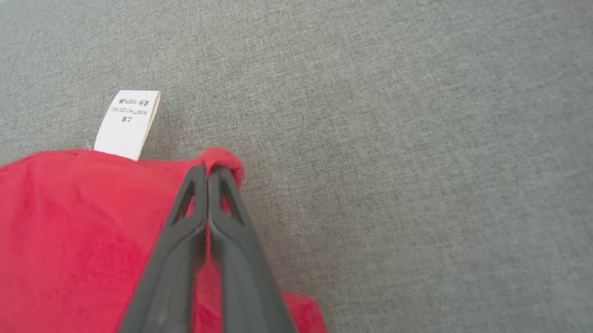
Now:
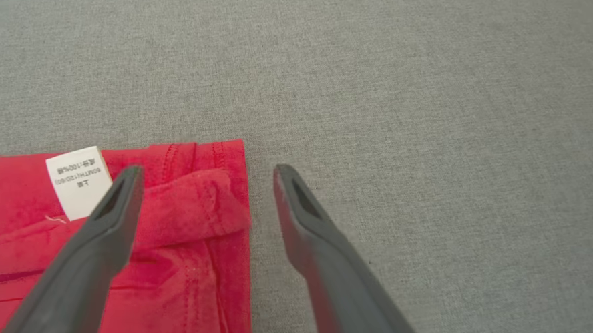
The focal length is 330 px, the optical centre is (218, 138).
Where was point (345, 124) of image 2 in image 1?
[492, 247]
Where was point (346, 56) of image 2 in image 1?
[474, 106]
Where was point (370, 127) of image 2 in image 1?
[538, 251]
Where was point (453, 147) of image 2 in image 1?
out of view
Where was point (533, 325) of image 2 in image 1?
out of view
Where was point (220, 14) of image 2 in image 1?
[255, 51]
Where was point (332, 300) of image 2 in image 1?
on the gripper
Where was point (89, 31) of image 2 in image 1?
[89, 104]
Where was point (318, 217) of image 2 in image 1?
on the gripper
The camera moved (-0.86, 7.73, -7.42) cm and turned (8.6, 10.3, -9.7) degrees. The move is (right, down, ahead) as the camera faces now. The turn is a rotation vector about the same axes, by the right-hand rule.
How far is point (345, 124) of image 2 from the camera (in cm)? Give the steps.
In image 1: (492, 247)
Lens distortion: too large to triangulate
Estimated depth ~ 19.2 cm
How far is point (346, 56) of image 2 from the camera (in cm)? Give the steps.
In image 1: (474, 106)
Lens distortion: small
Without the rotation = (474, 106) rotated by (-8.6, -10.3, 9.7) degrees = (389, 191)
Disparity in y = 191 - 56 = 135 px
Pixels from centre = 191 - 138 = 53 px
Depth = (focal length * move down - pixels from centre * move ahead) / disparity = (330 * 7.73 - 53 * (-7.42)) / 135 = (2550.9 - (-393.26)) / 135 = 2944.16 / 135 = 21.8 cm
